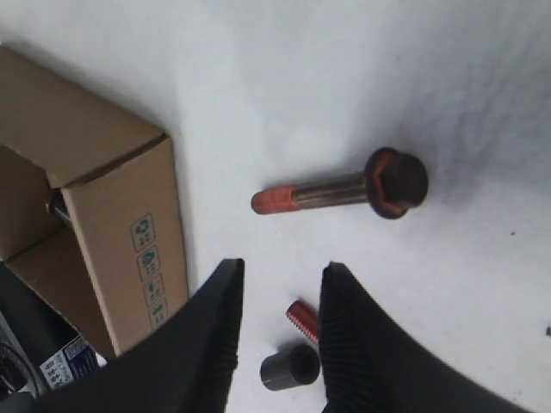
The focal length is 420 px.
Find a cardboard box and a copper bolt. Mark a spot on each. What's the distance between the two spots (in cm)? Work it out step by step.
Cardboard box: pixel (112, 275), depth ≈ 20.5 cm
Copper bolt: pixel (299, 313), depth ≈ 20.1 cm
Gap in the image plane ≈ 9.2 cm
Depth gap = 20.5 − 20.1 = 0.4 cm
Straight-line distance = √(gap in the image plane² + depth gap²) = √(9.2² + 0.4²) = 9.2 cm
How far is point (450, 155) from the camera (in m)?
0.12
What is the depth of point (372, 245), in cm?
15.7
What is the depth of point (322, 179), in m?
0.15
